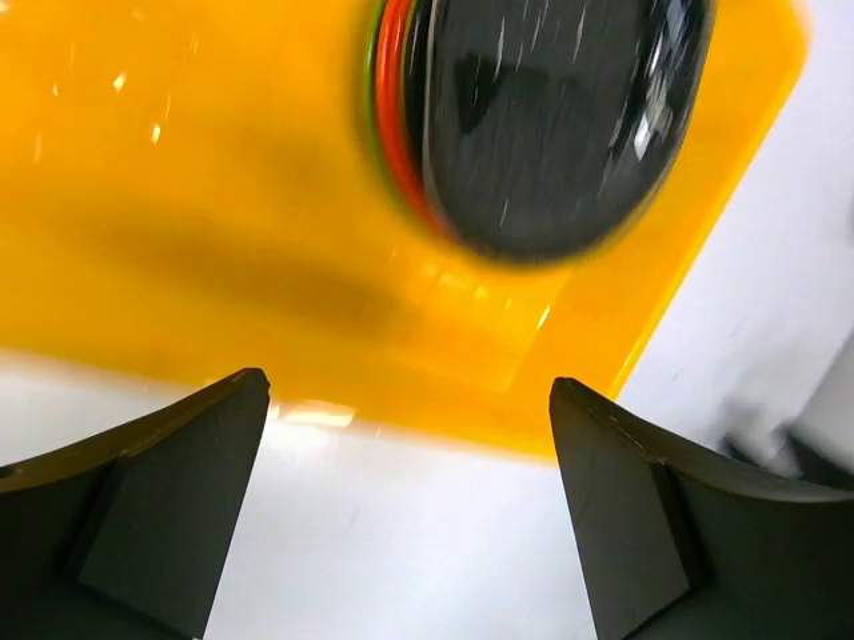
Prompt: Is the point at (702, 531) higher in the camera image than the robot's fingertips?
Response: no

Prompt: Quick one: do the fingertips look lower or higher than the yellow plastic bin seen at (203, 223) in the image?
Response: lower

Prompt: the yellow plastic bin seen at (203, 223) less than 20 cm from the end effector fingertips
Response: yes

